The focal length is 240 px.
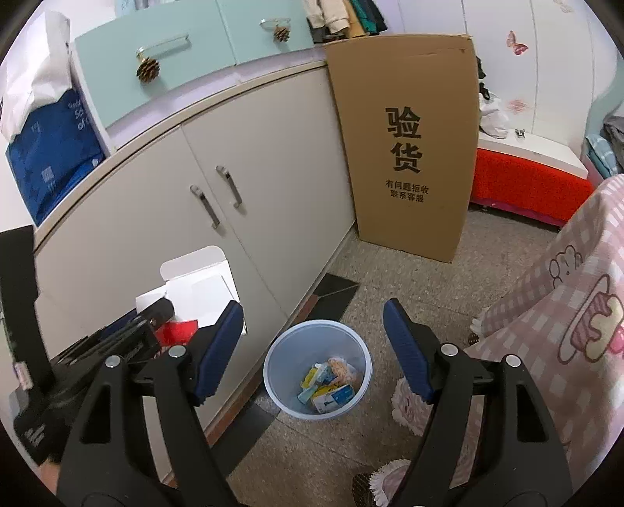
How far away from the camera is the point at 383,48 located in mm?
472

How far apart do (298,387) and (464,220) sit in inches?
30.41

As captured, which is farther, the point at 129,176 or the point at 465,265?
the point at 465,265

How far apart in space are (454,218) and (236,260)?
0.713 metres

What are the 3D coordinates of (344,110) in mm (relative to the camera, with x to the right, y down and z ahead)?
(96, -414, 685)

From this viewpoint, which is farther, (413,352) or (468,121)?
(468,121)

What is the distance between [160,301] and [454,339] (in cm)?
82.2

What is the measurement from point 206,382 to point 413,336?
0.078 m

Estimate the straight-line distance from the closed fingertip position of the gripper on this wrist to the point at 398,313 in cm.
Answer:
4.7

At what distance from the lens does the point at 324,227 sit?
0.855 m

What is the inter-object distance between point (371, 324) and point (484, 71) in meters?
1.321

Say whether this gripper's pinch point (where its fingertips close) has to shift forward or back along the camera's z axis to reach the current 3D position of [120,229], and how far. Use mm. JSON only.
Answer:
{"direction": "forward", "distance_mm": 169}

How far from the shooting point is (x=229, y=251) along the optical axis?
0.521 metres

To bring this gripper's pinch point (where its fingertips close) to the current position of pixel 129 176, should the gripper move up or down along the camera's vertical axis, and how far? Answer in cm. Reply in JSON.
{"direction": "up", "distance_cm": 13.8}

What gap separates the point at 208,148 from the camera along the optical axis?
409 mm

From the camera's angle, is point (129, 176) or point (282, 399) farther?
point (282, 399)

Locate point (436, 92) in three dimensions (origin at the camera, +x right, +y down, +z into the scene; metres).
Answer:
(0.328, -0.395, 0.490)

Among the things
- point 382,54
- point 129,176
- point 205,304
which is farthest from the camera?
point 382,54

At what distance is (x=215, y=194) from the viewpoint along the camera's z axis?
1.493ft

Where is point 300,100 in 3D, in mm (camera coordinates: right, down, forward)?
(-36, -385, 584)

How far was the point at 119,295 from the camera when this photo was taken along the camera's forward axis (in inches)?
12.22

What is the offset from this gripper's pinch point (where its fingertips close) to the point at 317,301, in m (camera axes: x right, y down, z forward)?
(0.013, 0.199, 0.785)

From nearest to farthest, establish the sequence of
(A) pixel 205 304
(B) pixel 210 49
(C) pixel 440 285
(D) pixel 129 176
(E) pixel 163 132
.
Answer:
(A) pixel 205 304 < (D) pixel 129 176 < (E) pixel 163 132 < (B) pixel 210 49 < (C) pixel 440 285

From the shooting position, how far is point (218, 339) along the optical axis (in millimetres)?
83

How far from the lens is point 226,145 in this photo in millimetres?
441

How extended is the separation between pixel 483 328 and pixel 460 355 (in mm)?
367

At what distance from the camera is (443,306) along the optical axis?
75.5cm
